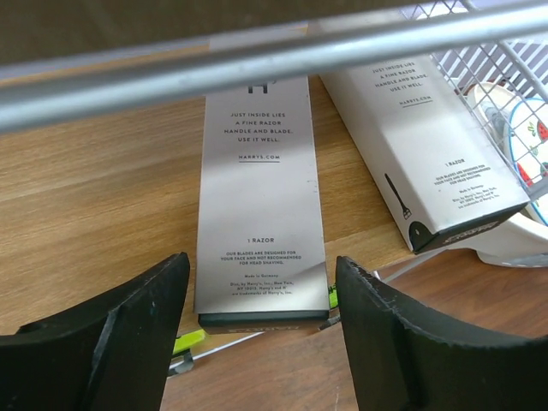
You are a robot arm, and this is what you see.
1. Suppose the wooden tier @ (103, 197) stays put and the gripper edges right from the camera's view. Does the gap between them shrink?
no
2. Mirror this picture across its horizontal midline: is the wooden tier @ (103, 197) now left or right of centre?
left
